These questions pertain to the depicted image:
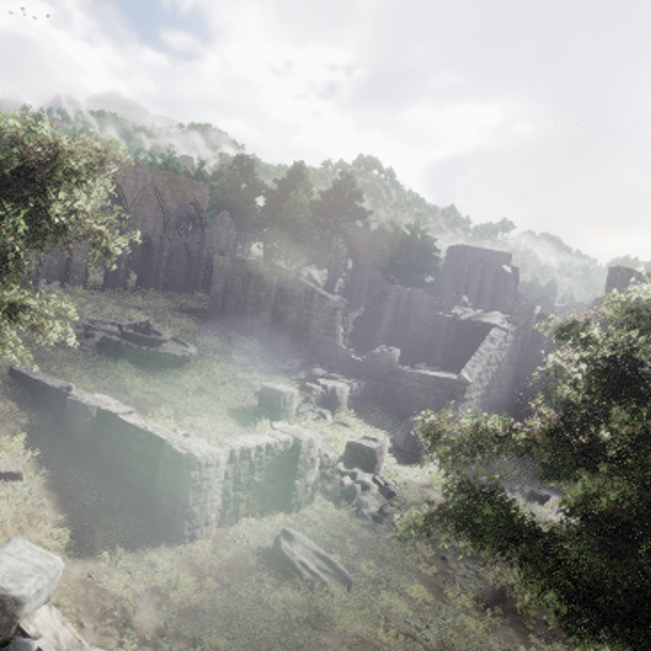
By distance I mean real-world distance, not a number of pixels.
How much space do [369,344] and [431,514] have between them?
34.5 meters

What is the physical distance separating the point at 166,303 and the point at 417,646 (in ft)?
104

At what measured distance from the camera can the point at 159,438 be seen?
635 inches

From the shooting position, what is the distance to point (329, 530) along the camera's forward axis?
18.8 meters

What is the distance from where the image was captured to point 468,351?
41.7 metres

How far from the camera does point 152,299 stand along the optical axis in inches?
1645

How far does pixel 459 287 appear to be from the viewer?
64.4m

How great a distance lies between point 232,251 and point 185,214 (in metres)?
6.28

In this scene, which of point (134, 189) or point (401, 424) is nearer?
point (401, 424)

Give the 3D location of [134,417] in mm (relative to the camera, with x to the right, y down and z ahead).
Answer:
(-6050, 2861, 17482)

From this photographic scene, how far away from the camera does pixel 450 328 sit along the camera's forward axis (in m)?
42.1

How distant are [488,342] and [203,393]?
17.8 meters

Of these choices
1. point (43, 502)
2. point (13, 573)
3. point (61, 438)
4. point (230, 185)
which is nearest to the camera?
point (13, 573)

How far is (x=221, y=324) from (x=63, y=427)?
22869mm

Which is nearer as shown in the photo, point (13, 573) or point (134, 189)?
point (13, 573)

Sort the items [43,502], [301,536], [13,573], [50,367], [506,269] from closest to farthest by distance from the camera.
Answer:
[13,573], [43,502], [301,536], [50,367], [506,269]

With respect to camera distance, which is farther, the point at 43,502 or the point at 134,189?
the point at 134,189

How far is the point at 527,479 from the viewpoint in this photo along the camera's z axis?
31.2 meters

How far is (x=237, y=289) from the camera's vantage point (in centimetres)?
4147

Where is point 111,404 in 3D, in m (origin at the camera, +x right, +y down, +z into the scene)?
(-7.11, 2.60, 18.26)

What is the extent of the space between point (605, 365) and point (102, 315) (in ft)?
97.3

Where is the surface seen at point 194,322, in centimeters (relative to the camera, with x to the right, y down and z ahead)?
(-930, -21, 3925)

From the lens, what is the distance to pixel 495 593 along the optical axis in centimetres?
1773
